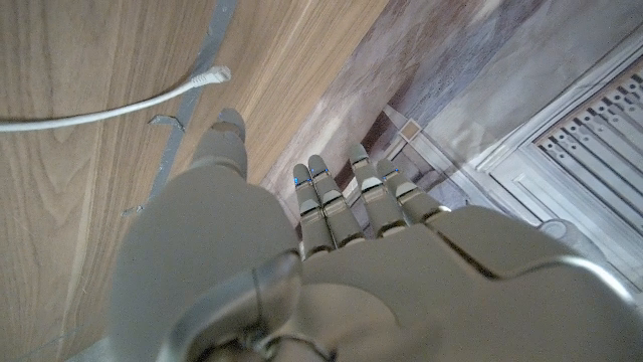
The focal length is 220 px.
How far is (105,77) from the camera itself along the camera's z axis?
18.8 centimetres

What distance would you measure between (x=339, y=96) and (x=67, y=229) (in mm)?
445

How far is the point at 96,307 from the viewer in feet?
1.609

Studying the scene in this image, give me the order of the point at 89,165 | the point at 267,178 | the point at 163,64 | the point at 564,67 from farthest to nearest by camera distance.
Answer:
the point at 267,178 > the point at 564,67 > the point at 89,165 > the point at 163,64

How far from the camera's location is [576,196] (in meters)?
0.288

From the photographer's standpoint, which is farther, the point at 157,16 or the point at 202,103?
the point at 202,103

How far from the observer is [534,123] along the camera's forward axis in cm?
28.3

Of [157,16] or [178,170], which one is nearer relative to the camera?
[157,16]

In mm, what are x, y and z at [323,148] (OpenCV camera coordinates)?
(13, -75, 475)

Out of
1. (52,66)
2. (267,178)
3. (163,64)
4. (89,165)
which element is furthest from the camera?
(267,178)

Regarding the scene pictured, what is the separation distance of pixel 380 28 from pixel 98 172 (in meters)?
0.450

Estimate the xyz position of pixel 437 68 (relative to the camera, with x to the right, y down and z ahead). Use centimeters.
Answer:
(18.2, -16.3, 33.6)

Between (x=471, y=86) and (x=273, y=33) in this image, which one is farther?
(x=471, y=86)

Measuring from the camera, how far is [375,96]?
0.398 metres

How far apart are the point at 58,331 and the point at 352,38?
30.58 inches

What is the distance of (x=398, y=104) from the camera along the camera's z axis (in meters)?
0.373

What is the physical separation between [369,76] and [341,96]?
0.062 meters

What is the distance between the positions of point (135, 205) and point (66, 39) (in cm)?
23.1

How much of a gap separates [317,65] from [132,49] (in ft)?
0.859

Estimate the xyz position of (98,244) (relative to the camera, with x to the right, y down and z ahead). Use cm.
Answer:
(-33.2, 8.1, 34.1)

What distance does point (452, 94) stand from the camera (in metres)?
0.328

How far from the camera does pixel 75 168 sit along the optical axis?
229 mm

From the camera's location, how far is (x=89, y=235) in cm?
31.3
